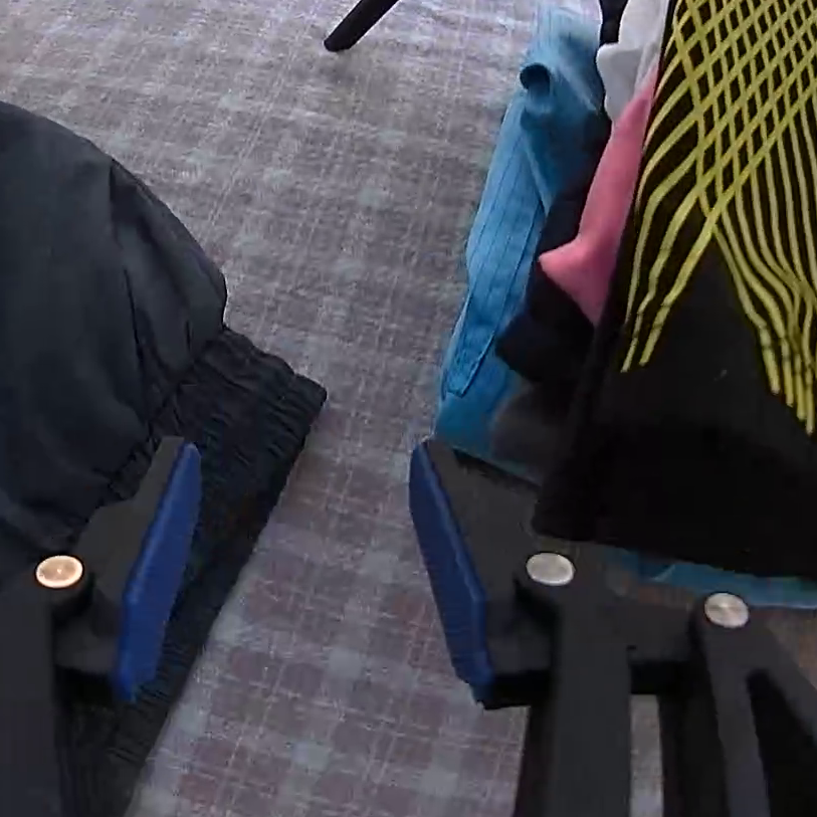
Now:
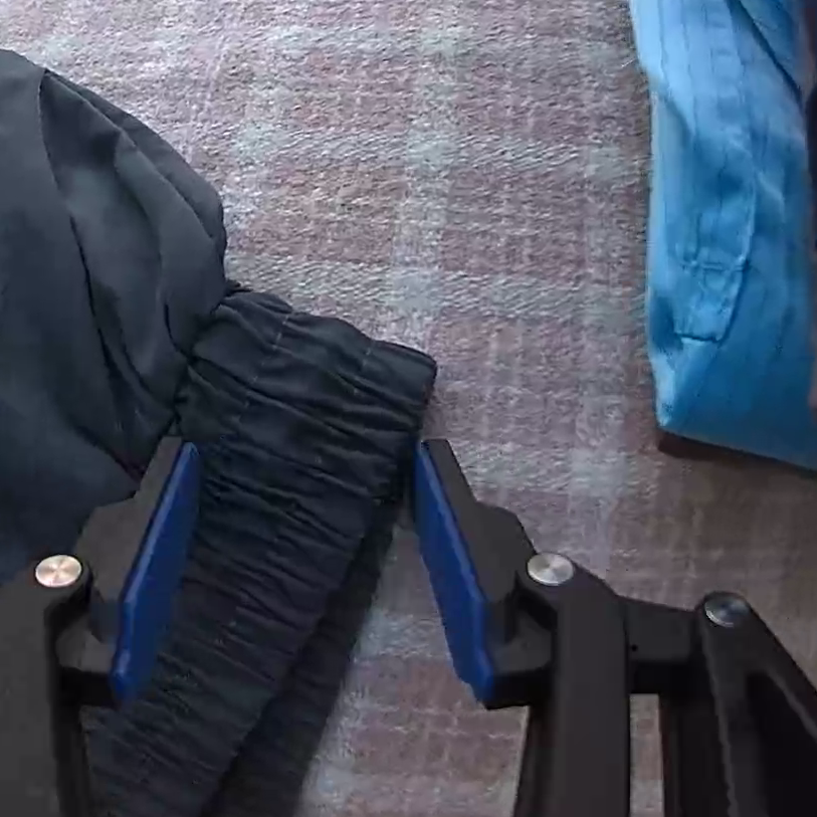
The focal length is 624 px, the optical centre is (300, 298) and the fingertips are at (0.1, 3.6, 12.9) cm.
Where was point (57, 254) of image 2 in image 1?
[121, 289]
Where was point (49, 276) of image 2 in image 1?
[115, 301]
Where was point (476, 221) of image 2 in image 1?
[366, 316]
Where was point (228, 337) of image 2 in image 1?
[220, 353]
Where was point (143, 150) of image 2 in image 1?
[174, 232]
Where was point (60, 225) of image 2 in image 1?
[116, 271]
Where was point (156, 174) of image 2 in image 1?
[183, 250]
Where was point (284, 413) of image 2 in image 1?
[244, 399]
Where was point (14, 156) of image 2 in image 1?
[87, 219]
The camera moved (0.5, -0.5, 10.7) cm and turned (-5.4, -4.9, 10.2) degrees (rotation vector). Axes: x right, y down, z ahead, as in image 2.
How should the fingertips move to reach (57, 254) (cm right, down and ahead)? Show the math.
Same point in image 1: (121, 289)
Lens distortion: small
Corrected for the turn = (121, 289) rotated by (5.4, 4.9, -10.2) degrees = (173, 258)
Parallax in x = 173 − 57 = 116 px
Pixels from centre = 173 − 300 = -127 px
Depth = (focal length × move right − pixels from centre × move ahead) ÷ parallax = (624 × 0.5 − (-127) × 10.7) ÷ 116 = (312 − (-1358.9)) ÷ 116 = 1670.9 ÷ 116 = 14.4 cm
Right of the camera ≈ -5.9 cm
Down from the camera ≈ -1.1 cm
Offset = (right, down, depth) − fingertips = (-5.9, -1.1, 14.4) − (0.1, 3.6, 12.9) = (-6.0, -4.7, 1.5) cm
Would closing now pinch that exact spot? no
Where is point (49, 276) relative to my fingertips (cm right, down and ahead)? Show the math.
Same point in image 1: (115, 301)
Lens distortion: small
Corrected for the turn = (115, 301) rotated by (5.4, 4.9, -10.2) degrees = (169, 270)
Parallax in x = 169 − 49 = 120 px
Pixels from centre = 169 − 300 = -131 px
Depth = (focal length × move right − pixels from centre × move ahead) ÷ parallax = (624 × 0.5 − (-131) × 10.7) ÷ 120 = (312 − (-1401.7)) ÷ 120 = 1713.7 ÷ 120 = 14.3 cm
Right of the camera ≈ -6.1 cm
Down from the camera ≈ -0.5 cm
Offset = (right, down, depth) − fingertips = (-6.1, -0.5, 14.3) − (0.1, 3.6, 12.9) = (-6.2, -4.1, 1.4) cm
Would closing now pinch that exact spot? no
